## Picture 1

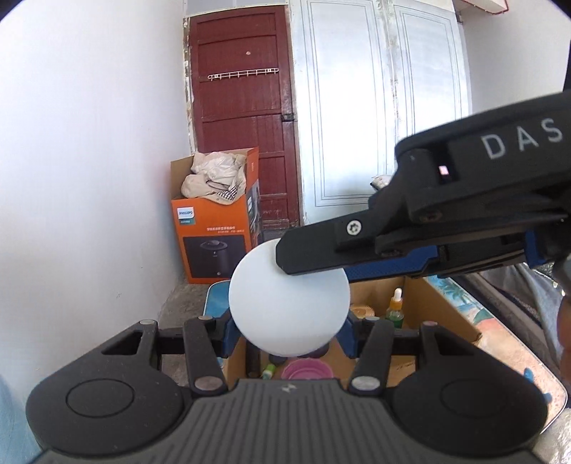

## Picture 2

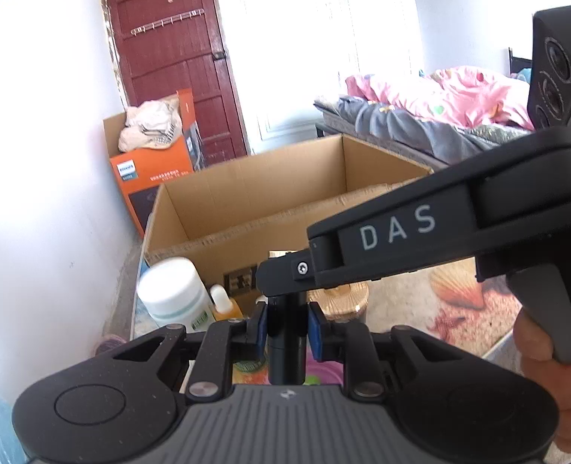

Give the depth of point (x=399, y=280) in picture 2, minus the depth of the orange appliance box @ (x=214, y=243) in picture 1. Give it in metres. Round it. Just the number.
-1.1
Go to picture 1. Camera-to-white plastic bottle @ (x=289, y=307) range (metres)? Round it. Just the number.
0.1
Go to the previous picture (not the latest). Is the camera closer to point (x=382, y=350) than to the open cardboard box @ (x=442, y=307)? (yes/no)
Yes
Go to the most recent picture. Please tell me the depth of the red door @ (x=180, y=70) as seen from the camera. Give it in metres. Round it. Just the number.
1.7
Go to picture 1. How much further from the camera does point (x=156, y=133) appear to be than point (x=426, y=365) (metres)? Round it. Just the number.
1.3
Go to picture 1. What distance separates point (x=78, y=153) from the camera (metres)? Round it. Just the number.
0.7
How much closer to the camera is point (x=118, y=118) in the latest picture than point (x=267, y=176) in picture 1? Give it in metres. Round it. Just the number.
0.8
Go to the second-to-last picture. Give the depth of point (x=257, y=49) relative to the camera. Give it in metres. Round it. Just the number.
1.7
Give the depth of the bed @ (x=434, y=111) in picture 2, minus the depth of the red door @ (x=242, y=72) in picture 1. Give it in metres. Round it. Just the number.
-1.0
